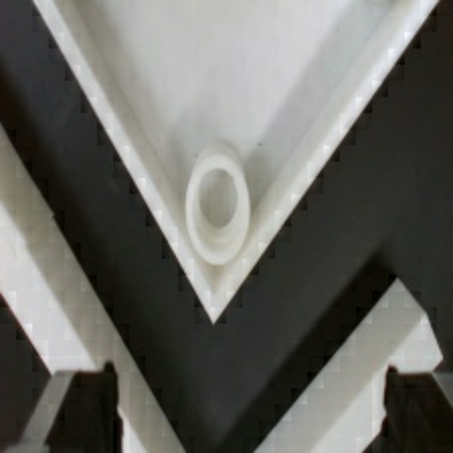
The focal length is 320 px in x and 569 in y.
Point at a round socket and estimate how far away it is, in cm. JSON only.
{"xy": [217, 203], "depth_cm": 18.6}
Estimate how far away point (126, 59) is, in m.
0.170
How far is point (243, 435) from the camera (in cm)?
21.2
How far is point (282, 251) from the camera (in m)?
0.193
